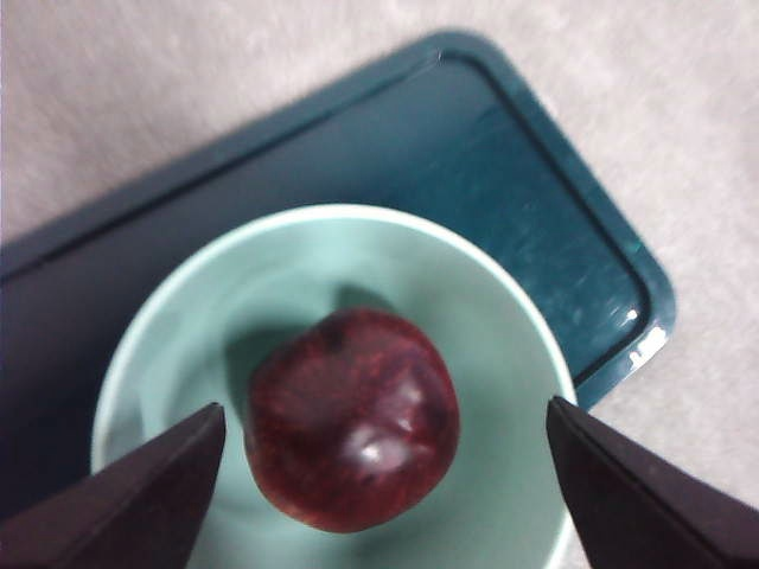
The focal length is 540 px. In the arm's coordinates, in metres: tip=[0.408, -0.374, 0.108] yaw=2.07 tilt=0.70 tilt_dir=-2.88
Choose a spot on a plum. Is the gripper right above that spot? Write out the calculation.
Plum: pixel (352, 420)
Going straight down, the gripper lands at: (381, 419)
Error right in the image ≈ -0.007 m
Error up in the image ≈ -0.001 m
Image right, in the arm's axes = (cos(yaw), sin(yaw)) = (cos(2.07), sin(2.07)) = (-0.479, 0.878)
Image up, in the arm's axes = (-sin(yaw), cos(yaw)) = (-0.878, -0.479)
Move = error right × image right + error up × image up = -0.007 × (-0.479, 0.878) + (-0.001) × (-0.878, -0.479) = (0.004, -0.006) m
Target = tip + move = (0.408, -0.374) + (0.004, -0.006) = (0.412, -0.380) m
Distance to move = √(0.004² + (-0.006)²) = 0.007 m
Lined up (within 0.02 m)? 0.007 < 0.02, so yes
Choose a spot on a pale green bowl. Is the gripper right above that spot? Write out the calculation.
Pale green bowl: pixel (498, 344)
Going straight down, the gripper lands at: (381, 419)
Error right in the image ≈ 0.039 m
Error up in the image ≈ 0.023 m
Image right, in the arm's axes = (cos(yaw), sin(yaw)) = (cos(2.07), sin(2.07)) = (-0.479, 0.878)
Image up, in the arm's axes = (-sin(yaw), cos(yaw)) = (-0.878, -0.479)
Move = error right × image right + error up × image up = 0.039 × (-0.479, 0.878) + 0.023 × (-0.878, -0.479) = (-0.039, 0.023) m
Target = tip + move = (0.408, -0.374) + (-0.039, 0.023) = (0.369, -0.351) m
Distance to move = √((-0.039)² + 0.023²) = 0.045 m
Lined up (within 0.02 m)? 0.045 ≥ 0.02, so no
